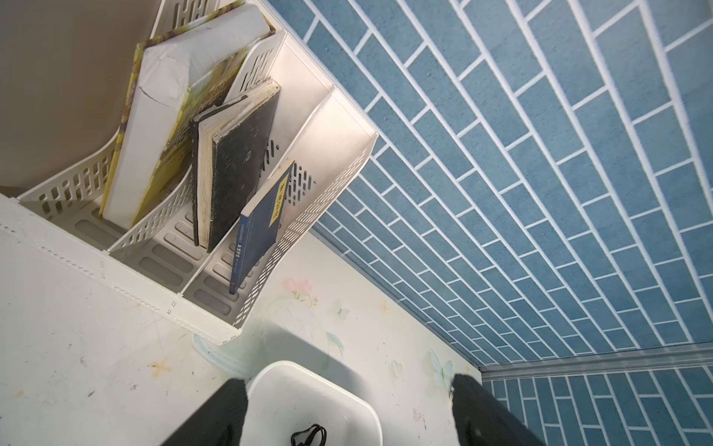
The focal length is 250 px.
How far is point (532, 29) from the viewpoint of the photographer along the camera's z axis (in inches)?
11.58

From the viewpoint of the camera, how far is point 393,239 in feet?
1.86

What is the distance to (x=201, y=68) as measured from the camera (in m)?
0.20

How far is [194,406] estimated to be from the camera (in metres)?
0.33

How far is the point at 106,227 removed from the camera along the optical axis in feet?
1.10

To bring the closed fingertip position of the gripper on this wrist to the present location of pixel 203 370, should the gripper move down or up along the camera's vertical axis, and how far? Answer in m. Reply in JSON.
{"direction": "down", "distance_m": 0.121}

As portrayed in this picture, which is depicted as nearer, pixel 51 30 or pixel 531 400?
pixel 51 30

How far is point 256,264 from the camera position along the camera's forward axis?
45.6 centimetres

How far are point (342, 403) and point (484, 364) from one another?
631 mm

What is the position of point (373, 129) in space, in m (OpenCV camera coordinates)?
(0.036, -0.147, 0.359)

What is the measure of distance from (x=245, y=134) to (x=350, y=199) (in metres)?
0.26

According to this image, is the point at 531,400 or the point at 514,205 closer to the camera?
the point at 514,205

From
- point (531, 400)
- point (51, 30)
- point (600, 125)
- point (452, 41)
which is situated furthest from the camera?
point (531, 400)

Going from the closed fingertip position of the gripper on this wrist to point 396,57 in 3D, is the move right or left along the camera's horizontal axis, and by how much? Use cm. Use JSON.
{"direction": "right", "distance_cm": 6.7}

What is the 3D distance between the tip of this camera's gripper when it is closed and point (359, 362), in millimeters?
476

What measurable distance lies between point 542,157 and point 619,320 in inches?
18.71

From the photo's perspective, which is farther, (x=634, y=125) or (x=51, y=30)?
(x=634, y=125)

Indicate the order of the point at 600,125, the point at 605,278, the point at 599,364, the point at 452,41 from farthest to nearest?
the point at 599,364
the point at 605,278
the point at 600,125
the point at 452,41

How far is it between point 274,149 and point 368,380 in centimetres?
46.4

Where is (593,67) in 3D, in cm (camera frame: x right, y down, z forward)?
(29.8, -19.6, 30.4)

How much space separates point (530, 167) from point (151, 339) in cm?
59.9

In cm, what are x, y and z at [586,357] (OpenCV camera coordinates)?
(65.6, 30.3, 68.5)

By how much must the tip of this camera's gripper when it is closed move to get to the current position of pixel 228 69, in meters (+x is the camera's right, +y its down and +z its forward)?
(-0.115, -0.203, 0.145)

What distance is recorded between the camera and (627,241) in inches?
17.44

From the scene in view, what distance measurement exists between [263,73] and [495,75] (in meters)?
0.31

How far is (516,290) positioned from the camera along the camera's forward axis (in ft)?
1.92

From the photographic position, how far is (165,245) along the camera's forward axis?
1.228ft
